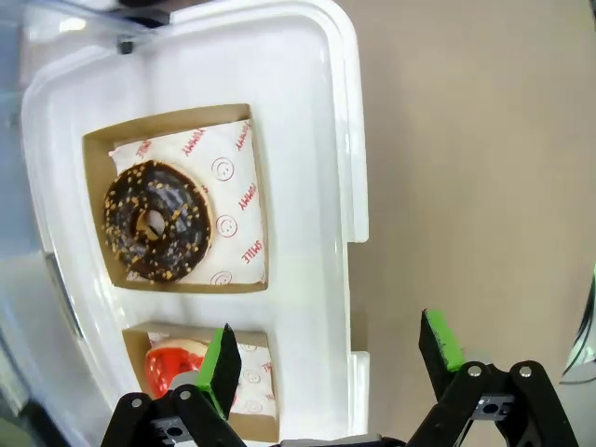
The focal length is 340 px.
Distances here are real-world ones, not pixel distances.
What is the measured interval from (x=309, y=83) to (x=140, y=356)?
284mm

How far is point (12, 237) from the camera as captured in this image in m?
0.262

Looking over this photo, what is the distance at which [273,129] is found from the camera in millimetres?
235

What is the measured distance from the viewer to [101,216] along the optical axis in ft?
0.804

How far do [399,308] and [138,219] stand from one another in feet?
0.741

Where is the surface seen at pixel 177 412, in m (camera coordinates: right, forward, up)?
(-0.037, 0.089, -0.057)

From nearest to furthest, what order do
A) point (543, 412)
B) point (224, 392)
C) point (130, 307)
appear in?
point (543, 412), point (224, 392), point (130, 307)

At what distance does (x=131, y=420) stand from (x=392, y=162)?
225 mm

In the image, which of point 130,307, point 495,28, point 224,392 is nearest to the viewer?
point 224,392

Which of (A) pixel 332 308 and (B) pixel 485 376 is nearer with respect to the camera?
(B) pixel 485 376

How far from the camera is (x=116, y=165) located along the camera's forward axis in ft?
0.833

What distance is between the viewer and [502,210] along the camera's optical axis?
23.9 cm

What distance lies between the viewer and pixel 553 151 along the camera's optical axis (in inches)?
8.62

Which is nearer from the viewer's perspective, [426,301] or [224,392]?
[224,392]

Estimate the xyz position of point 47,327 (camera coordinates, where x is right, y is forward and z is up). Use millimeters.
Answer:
(-278, 291, -111)

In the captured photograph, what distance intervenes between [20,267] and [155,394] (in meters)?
0.196

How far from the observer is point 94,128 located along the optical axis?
0.250 meters

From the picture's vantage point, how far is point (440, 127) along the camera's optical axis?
227mm

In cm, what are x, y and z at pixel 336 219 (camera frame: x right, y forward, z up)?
(2.9, 24.6, 0.6)

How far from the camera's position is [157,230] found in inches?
9.76

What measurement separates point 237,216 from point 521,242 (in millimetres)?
238

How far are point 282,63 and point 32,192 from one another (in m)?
0.273

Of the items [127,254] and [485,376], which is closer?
[485,376]
